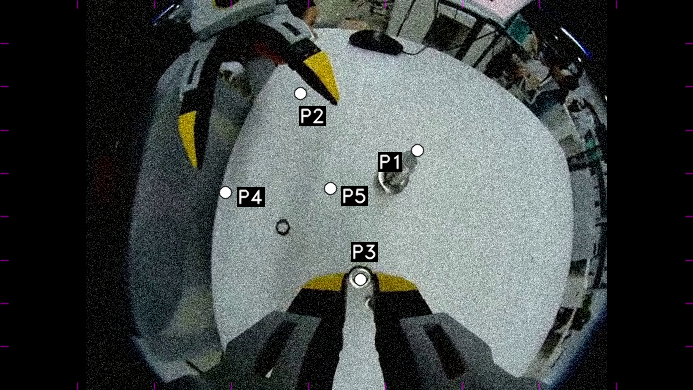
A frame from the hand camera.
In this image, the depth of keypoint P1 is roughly 0.210 metres.
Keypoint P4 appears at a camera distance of 0.187 metres.
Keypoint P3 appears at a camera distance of 0.124 metres.
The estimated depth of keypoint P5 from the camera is 0.195 metres.
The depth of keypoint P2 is 0.217 metres.
